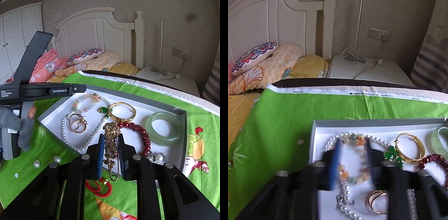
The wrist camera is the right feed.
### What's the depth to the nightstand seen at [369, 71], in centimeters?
68.0 cm

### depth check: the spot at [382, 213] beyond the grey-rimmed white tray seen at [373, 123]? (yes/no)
no

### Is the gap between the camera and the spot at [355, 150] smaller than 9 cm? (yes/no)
no

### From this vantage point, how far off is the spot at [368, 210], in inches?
4.2 in

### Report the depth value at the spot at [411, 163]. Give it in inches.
5.7 in

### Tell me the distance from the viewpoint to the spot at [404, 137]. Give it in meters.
0.184 m

